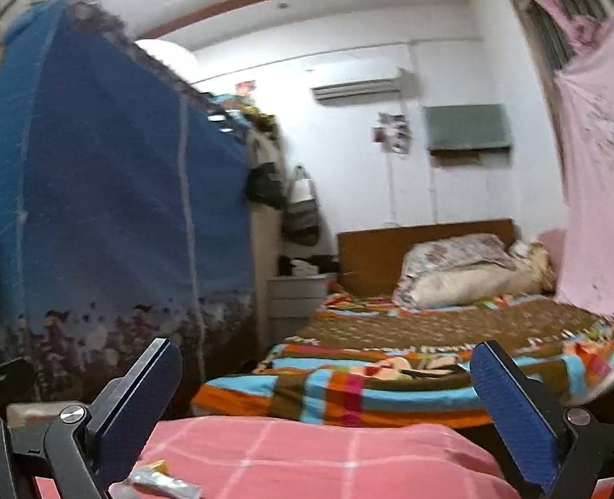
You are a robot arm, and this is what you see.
Q1. Camera distance of point [524, 125] (metres)? Roughly is fine.
A1. Looks like 2.0 m.

Q2. how far away is point [412, 195] from the camera in this shot
Answer in metres. Roughly is fine.
A2. I'd estimate 2.7 m.

Q3. Determine whether the silver wrapper at pixel [166, 482] or point [276, 36] is closer to the camera.
A3. The silver wrapper at pixel [166, 482] is closest.

Q4. quick check: point [176, 162] or point [84, 389] closer to cam?
A4. Point [84, 389] is closer to the camera.

